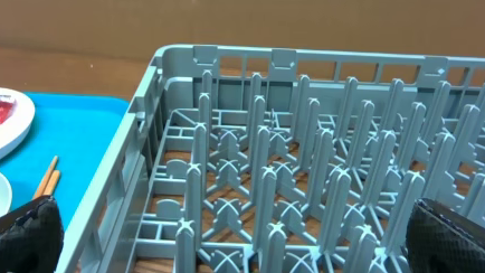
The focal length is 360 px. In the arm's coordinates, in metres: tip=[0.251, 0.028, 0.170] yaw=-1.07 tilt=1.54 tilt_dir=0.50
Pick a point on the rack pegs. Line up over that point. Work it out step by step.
Rack pegs: pixel (323, 160)
Where the gripper would land: below the picture
Error right in the picture ≈ 0.082 m
Error up in the picture ≈ 0.174 m
Picture right, in the arm's axes = (cos(yaw), sin(yaw)) = (cos(-1.07), sin(-1.07)) = (0.480, -0.877)
Picture up, in the arm's axes = (-sin(yaw), cos(yaw)) = (0.877, 0.480)
Move = error right × picture right + error up × picture up = 0.082 × (0.480, -0.877) + 0.174 × (0.877, 0.480) = (0.192, 0.012) m
New position = tip + move = (0.251, 0.028) + (0.192, 0.012) = (0.443, 0.040) m
Distance to move = √(0.192² + 0.012²) = 0.192 m
Lined up already (within 0.02 m)? 0.192 ≥ 0.02, so no
